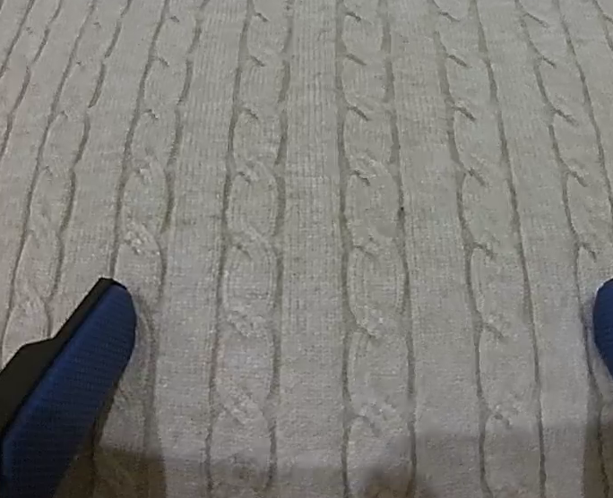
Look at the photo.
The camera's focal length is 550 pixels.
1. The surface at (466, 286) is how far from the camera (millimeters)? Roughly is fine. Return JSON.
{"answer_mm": 118}
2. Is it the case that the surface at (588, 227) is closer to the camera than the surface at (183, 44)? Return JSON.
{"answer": true}
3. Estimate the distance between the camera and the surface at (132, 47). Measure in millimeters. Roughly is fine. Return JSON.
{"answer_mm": 153}
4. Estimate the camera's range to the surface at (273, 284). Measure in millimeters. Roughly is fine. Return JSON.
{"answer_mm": 122}
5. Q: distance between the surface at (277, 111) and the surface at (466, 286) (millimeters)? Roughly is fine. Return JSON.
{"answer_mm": 65}
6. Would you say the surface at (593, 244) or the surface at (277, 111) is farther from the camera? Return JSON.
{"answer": "surface at (277, 111)"}
